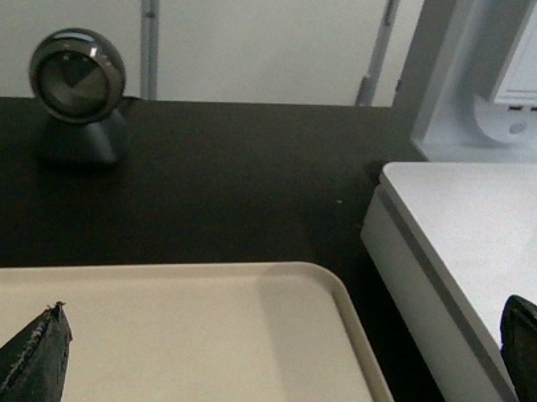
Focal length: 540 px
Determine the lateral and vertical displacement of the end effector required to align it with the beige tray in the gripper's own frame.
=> left 14mm, then down 222mm
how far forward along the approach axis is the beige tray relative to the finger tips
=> 171mm
